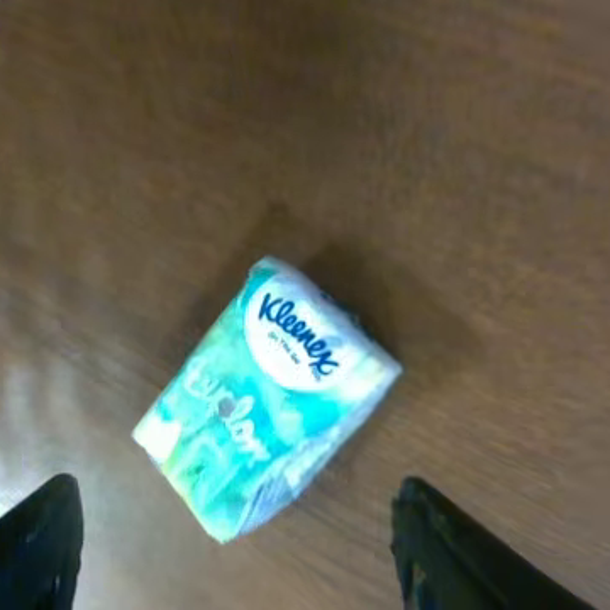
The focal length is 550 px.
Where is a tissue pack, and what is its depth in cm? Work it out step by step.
Pixel: (265, 393)
Opposite edges: (176, 491), (339, 310)
Apparent size = √((339 − 176)² + (491 − 310)²) = 244 px
Real size ≈ 7.4 cm
Depth = focal length × real size / apparent size = 550 × 7.4 / 244 = 16.7 cm
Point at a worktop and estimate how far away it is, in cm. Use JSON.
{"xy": [544, 202], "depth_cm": 15.7}
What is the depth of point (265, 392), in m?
0.16
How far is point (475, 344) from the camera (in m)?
0.16
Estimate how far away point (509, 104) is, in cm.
16.2
